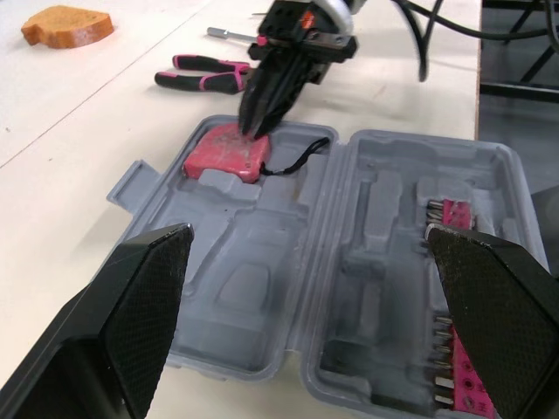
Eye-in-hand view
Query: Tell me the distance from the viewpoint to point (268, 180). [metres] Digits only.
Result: 0.260
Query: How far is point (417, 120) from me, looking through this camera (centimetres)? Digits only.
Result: 30.4
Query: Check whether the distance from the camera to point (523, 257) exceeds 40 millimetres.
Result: Yes
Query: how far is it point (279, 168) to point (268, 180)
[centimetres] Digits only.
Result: 1.7
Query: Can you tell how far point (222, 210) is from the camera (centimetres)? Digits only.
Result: 24.2
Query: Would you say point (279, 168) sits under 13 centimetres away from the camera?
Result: No
